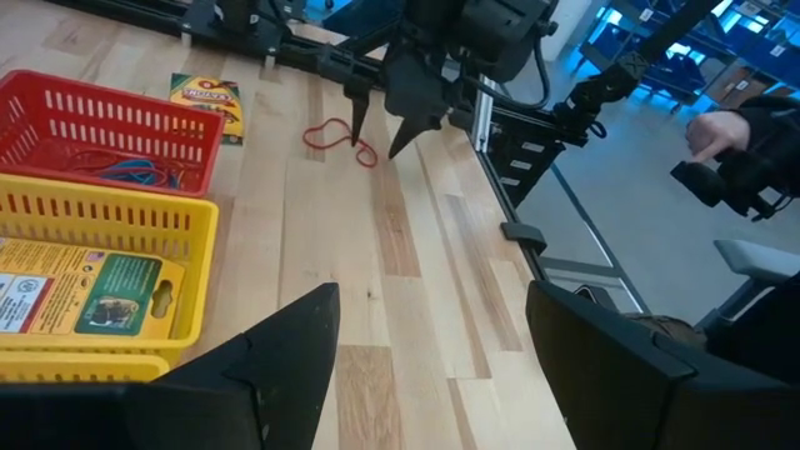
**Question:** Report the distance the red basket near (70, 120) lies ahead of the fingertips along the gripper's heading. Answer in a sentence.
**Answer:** Along the tool axis, the red basket near (70, 120) sits beyond the tool tip by 25 cm.

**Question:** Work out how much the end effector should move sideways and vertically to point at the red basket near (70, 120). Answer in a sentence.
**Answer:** You point straight at the red basket near (70, 120) after moving 29 cm left and 3 cm up.

